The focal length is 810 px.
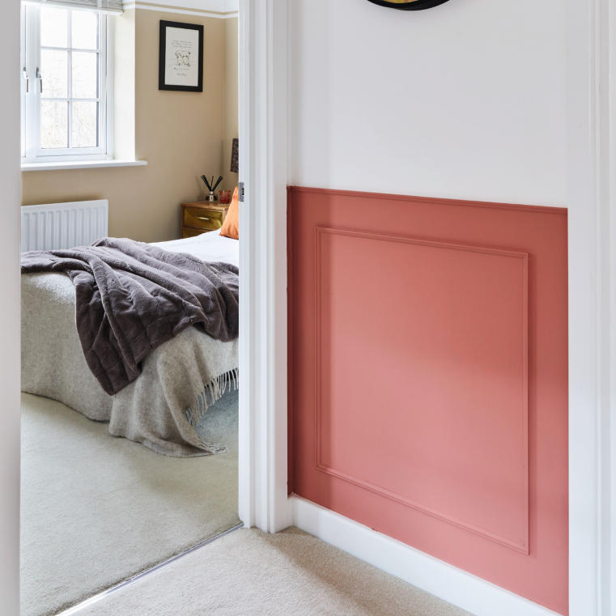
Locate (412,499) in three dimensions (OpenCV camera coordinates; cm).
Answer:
(28, 51, 216)

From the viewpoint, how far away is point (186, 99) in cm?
602

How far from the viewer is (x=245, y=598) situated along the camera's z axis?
2075mm

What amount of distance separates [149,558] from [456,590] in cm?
85

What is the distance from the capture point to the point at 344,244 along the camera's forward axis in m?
2.23

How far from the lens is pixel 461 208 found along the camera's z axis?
1964 millimetres

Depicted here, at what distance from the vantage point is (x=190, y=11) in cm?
591

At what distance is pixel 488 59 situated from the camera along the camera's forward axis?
1.87 m

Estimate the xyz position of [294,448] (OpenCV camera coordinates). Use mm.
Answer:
(-42, 425, 2454)

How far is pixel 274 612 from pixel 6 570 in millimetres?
665

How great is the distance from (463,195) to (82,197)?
414 cm

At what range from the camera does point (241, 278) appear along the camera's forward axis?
2.38m

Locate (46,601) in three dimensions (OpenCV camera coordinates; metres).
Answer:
(-0.67, 0.76, 2.05)

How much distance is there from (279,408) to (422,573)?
2.00ft

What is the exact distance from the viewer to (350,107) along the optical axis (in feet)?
7.11

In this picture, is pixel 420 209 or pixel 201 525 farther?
pixel 201 525

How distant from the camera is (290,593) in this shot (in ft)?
6.89

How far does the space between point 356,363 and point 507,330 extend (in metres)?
0.48

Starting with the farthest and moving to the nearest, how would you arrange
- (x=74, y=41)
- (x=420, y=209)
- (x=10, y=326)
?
1. (x=74, y=41)
2. (x=420, y=209)
3. (x=10, y=326)

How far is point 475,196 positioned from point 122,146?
4.34m

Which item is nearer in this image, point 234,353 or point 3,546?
point 3,546

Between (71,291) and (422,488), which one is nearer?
(422,488)

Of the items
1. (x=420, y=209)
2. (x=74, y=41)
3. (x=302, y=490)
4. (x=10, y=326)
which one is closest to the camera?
(x=10, y=326)
